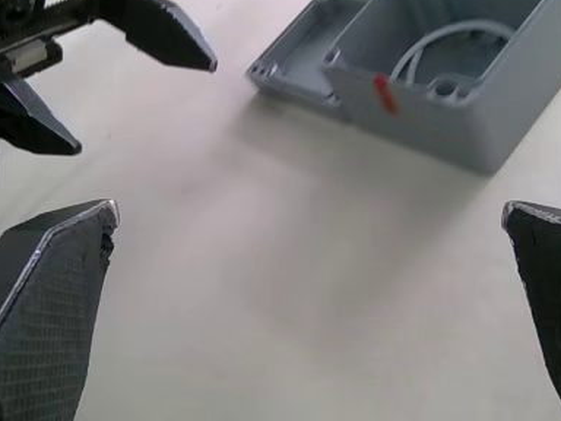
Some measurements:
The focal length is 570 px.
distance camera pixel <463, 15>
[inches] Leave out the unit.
10.2
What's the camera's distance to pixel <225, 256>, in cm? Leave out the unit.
26.9
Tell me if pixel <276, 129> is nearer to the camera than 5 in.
no
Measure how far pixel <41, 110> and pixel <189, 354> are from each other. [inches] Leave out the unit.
4.6
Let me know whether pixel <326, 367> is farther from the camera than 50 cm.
no
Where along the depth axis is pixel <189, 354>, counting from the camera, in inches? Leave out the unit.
9.7
